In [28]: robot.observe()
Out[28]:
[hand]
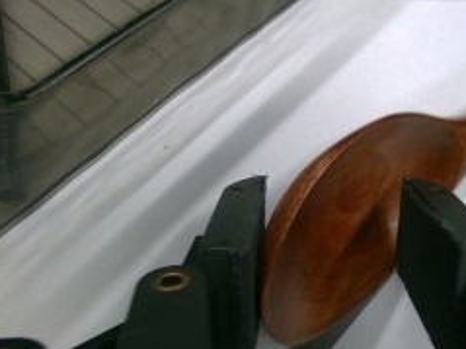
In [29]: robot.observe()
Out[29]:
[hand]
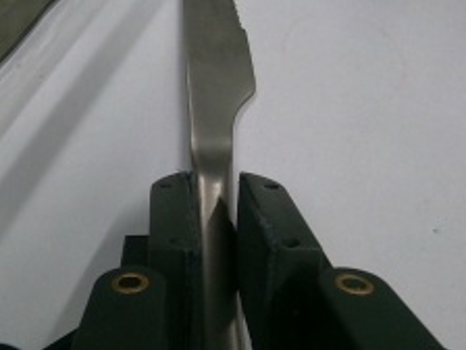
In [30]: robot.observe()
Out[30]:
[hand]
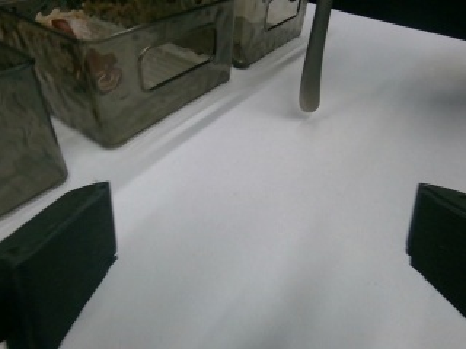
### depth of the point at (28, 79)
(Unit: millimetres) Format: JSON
{"result_mm": 151}

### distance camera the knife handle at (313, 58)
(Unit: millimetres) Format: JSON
{"result_mm": 236}

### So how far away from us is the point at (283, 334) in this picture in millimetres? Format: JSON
{"result_mm": 142}

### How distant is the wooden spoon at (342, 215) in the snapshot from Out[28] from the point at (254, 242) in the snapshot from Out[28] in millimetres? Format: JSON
{"result_mm": 21}

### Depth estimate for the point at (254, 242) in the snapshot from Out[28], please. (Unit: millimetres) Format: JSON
{"result_mm": 75}

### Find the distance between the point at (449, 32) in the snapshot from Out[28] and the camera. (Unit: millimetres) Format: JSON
{"result_mm": 143}

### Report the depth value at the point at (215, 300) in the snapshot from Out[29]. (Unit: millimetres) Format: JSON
{"result_mm": 86}

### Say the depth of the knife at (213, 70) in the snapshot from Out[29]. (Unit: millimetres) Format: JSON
{"result_mm": 138}

